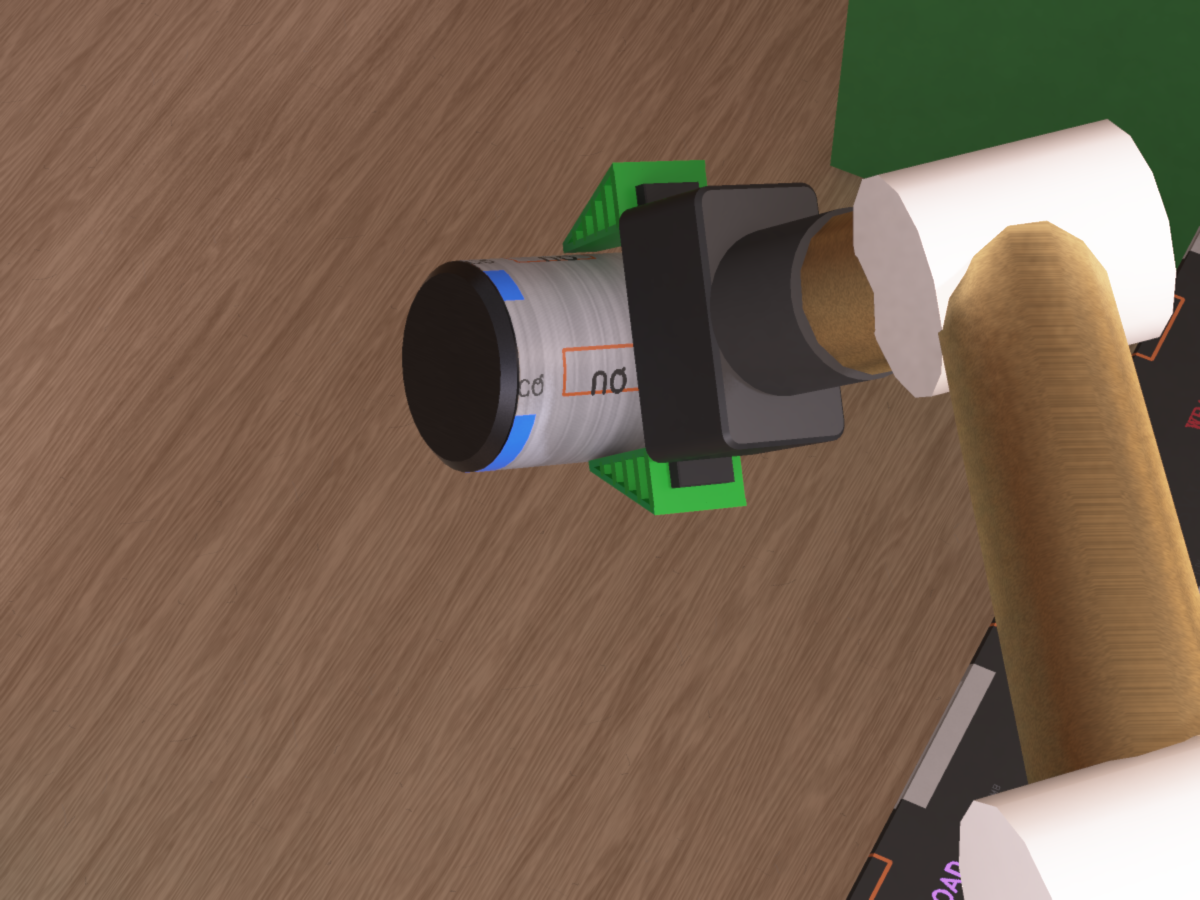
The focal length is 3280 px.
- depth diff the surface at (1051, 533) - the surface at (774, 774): -1.7 metres.
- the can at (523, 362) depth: 1.1 metres.
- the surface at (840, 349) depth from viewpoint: 1.0 metres.
